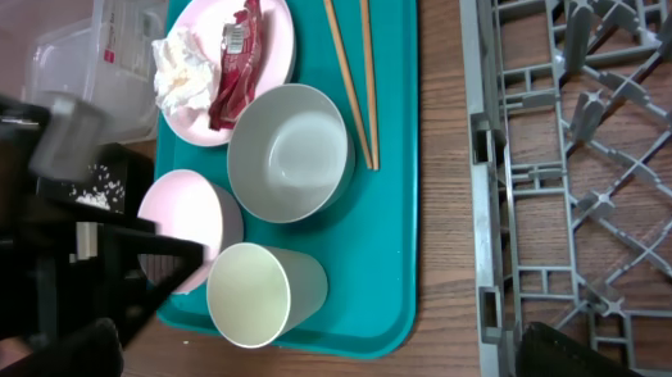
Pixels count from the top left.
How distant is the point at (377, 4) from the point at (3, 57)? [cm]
57.4
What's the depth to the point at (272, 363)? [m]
0.389
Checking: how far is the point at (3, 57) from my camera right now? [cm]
59.2
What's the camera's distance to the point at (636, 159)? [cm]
28.3
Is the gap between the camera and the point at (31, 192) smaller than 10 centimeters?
no
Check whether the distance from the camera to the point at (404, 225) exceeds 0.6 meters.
no
